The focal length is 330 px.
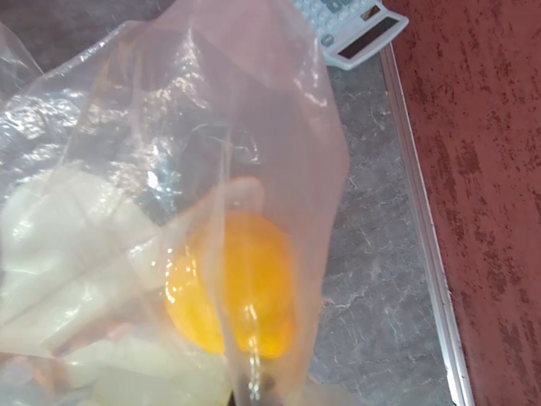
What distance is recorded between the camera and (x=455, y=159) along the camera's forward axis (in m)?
0.446

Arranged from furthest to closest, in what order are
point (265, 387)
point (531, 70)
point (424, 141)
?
point (424, 141) → point (531, 70) → point (265, 387)

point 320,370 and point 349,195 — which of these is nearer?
point 320,370

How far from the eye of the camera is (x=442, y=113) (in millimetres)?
457

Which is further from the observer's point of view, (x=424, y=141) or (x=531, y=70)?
(x=424, y=141)

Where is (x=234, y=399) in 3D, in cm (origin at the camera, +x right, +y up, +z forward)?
(-0.9, -4.5, 8.1)

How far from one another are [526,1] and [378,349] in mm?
365

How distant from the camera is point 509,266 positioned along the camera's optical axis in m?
0.389

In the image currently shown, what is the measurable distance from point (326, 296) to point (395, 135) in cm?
21.6

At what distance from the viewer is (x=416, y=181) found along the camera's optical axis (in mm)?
502

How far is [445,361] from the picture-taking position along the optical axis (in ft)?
1.350

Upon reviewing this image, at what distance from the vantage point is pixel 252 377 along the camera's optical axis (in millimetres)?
89

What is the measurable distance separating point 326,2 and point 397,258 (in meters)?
0.311

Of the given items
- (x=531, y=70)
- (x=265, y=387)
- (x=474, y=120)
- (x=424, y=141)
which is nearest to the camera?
(x=265, y=387)

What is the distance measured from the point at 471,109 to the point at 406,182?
4.20 inches

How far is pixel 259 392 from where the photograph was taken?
8.4 centimetres

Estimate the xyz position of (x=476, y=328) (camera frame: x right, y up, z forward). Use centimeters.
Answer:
(26.6, -15.2, 44.4)

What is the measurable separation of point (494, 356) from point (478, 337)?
2.6 cm

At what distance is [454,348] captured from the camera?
0.463m

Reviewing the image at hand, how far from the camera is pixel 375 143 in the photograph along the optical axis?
435mm

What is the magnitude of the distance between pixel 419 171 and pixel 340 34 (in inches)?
8.58

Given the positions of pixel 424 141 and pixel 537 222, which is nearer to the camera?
pixel 537 222

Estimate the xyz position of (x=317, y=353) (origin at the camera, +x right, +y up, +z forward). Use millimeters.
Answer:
(50, -151, 359)
